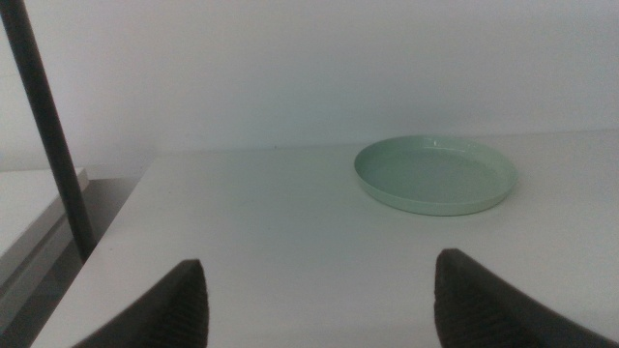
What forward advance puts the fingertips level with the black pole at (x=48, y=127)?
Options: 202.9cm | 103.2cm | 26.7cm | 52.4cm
26.7cm

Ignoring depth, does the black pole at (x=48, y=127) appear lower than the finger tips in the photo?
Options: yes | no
no

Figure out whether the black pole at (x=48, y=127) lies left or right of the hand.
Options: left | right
left

